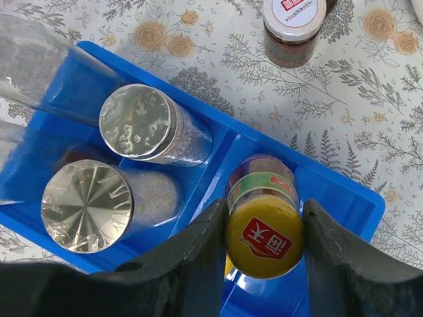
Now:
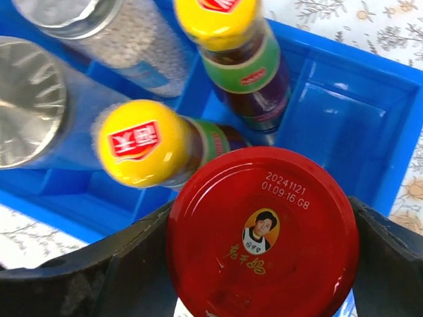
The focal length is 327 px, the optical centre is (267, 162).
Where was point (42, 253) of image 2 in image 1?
hidden
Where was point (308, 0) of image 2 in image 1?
[304, 101]
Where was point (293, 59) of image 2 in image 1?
[288, 163]
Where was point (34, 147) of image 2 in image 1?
[109, 241]
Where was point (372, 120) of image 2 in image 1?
[342, 204]
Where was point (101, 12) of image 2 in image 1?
[162, 147]
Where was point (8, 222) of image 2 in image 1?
[37, 250]
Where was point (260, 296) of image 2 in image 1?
out of view
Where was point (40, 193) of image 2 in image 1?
hidden
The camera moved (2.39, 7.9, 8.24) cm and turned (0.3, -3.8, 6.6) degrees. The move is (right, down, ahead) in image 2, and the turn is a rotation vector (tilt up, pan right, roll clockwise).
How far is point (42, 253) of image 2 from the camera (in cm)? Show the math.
Same point in image 1: hidden, so can't triangulate
Estimated depth: about 32.7 cm
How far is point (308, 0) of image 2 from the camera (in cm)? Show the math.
Same point in image 1: (304, 101)
Lens distortion: small
With the camera's turn undone = (304, 101) rotated by (-0.3, 3.8, -6.6) degrees = (319, 97)
Parallax in y = 97 - 0 = 97 px
Pixels from centre = 97 - 162 = -65 px
Depth = (focal length * move down - pixels from centre * move ahead) / parallax = (327 * 7.9 - (-65) * 8.24) / 97 = (2583.3 - (-535.6)) / 97 = 3118.9 / 97 = 32.2 cm
